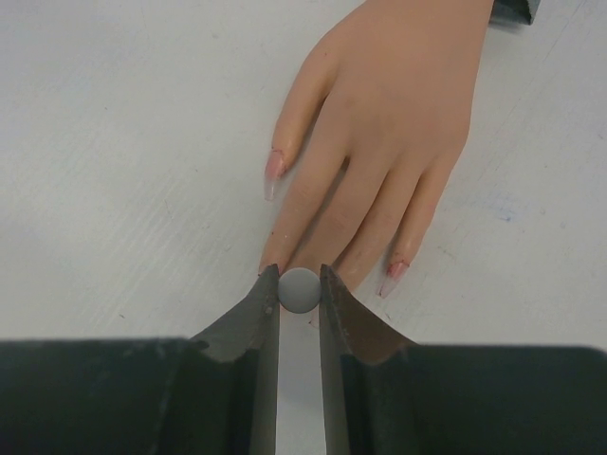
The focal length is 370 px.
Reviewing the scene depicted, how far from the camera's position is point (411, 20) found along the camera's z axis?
0.533ft

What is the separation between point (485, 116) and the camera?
0.643 feet

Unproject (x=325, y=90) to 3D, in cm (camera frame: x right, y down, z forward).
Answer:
(1.0, -6.8, 17.7)

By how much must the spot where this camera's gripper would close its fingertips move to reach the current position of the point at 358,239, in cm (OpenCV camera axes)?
(2.6, -1.4, 2.0)

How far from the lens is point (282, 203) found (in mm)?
188

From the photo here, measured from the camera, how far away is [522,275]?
0.598ft

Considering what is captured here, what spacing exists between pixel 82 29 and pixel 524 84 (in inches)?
9.69

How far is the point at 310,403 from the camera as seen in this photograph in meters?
0.173

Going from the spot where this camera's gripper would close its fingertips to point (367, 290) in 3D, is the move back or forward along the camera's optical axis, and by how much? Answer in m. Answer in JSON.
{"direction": "forward", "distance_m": 0.031}

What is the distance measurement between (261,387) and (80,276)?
0.159 metres

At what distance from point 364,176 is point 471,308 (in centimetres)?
8.5

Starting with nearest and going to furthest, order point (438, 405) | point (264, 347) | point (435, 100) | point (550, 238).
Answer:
point (438, 405)
point (264, 347)
point (435, 100)
point (550, 238)

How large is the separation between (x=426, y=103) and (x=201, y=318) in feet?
0.469

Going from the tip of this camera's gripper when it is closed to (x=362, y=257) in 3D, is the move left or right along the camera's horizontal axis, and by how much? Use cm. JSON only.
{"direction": "right", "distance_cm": 2.8}

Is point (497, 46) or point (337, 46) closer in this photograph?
point (337, 46)

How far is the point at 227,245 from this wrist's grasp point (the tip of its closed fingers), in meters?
0.053

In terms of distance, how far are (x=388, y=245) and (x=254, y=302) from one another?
96mm

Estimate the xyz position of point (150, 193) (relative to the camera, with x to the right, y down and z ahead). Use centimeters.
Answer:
(-7.9, -2.0, 18.9)

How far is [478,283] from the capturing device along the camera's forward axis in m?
0.182

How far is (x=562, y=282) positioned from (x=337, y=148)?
131mm

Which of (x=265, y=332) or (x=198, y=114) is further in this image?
(x=198, y=114)

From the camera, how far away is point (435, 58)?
0.529ft

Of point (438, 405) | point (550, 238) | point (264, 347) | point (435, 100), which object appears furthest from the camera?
point (550, 238)

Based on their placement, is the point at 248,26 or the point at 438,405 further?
the point at 248,26

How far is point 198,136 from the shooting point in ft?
0.637

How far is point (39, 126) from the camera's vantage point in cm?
19.5

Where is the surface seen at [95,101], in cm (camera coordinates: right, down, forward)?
(-11.3, -7.0, 19.8)
